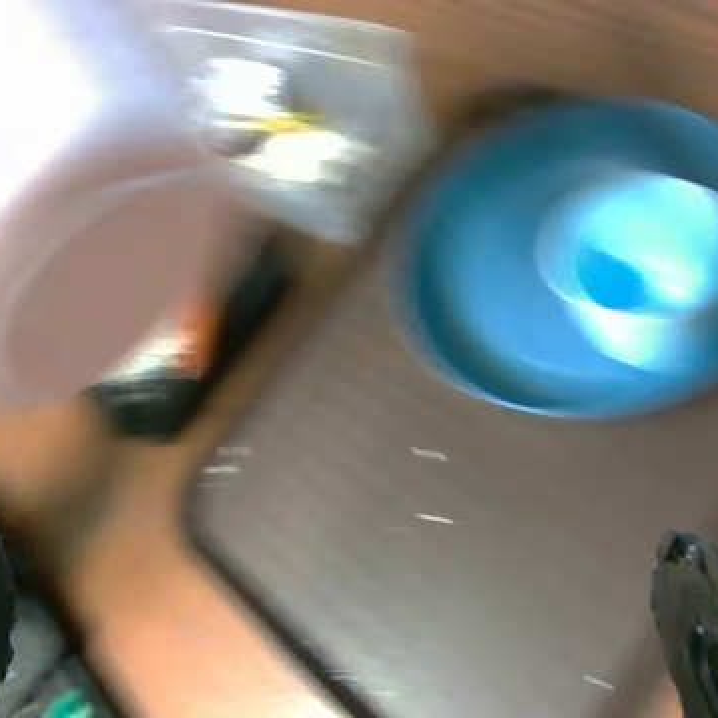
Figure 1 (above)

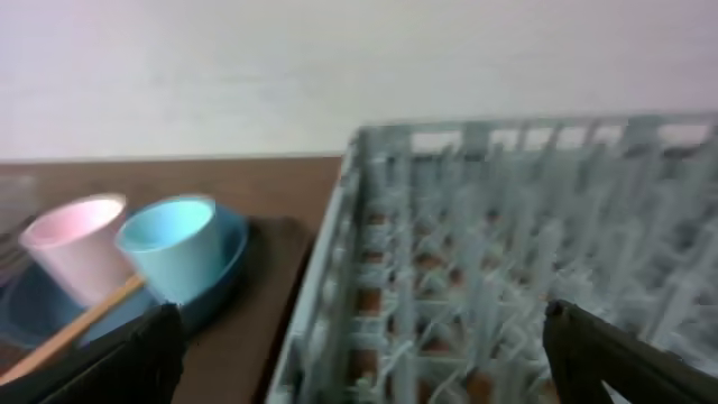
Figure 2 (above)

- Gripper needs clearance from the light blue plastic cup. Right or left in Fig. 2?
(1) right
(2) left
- 1
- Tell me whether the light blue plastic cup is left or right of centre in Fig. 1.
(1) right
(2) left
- 1
